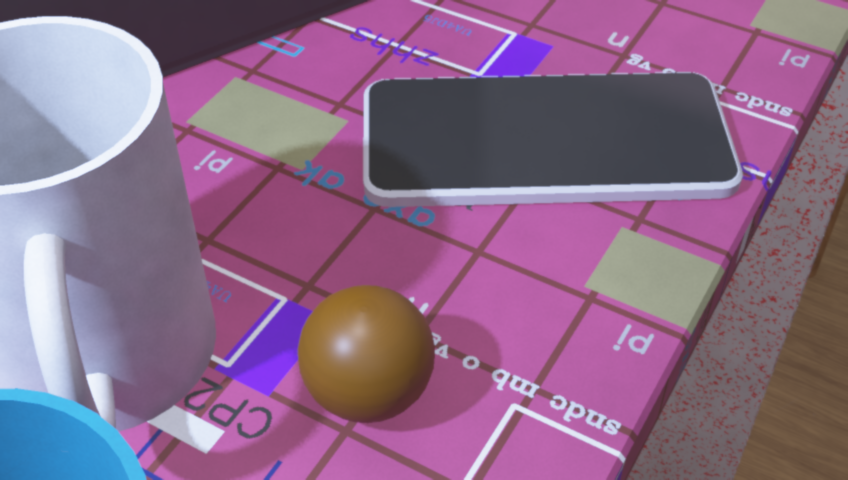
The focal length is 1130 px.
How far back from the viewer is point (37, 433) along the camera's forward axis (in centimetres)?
23.9

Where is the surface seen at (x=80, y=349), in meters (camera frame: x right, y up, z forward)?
(-0.099, -0.032, 0.326)

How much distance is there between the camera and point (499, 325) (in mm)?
387

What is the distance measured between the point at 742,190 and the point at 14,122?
263mm

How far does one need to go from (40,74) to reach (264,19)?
0.160 metres

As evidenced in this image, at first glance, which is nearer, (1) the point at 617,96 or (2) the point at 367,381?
(2) the point at 367,381

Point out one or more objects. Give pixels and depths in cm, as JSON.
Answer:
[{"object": "ball", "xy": [366, 353], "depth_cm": 33.1}]

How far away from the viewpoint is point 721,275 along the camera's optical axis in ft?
1.327

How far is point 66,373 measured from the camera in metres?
0.281

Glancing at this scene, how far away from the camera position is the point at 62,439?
0.781 feet

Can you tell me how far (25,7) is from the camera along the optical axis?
0.415 metres

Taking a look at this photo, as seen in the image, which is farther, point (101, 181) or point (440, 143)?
point (440, 143)

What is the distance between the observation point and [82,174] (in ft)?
0.931

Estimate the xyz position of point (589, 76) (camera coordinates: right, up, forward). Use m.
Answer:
(0.068, 0.068, 0.466)

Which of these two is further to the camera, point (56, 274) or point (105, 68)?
point (105, 68)

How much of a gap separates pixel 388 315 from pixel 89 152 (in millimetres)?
113

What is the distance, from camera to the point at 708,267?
15.94 inches

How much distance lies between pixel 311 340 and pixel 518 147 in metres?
0.138
